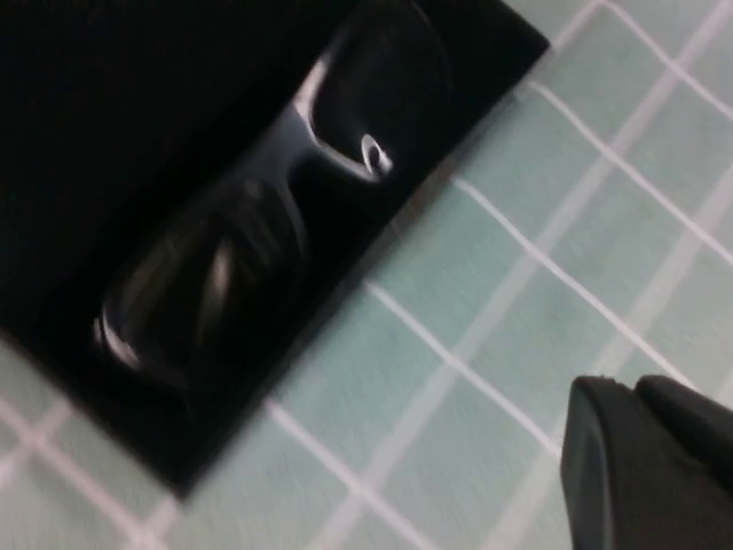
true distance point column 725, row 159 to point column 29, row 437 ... 223 mm
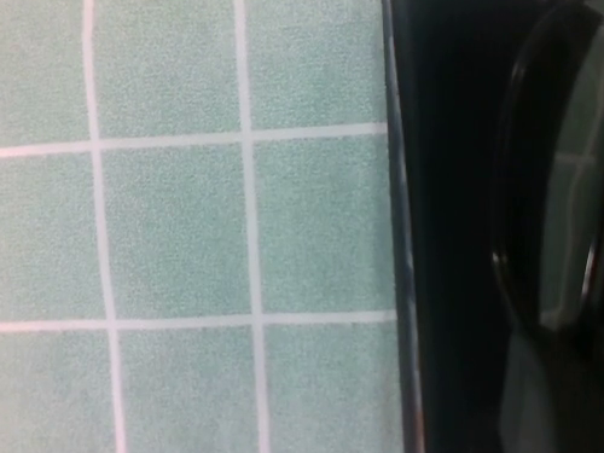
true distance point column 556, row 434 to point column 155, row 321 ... 141 mm
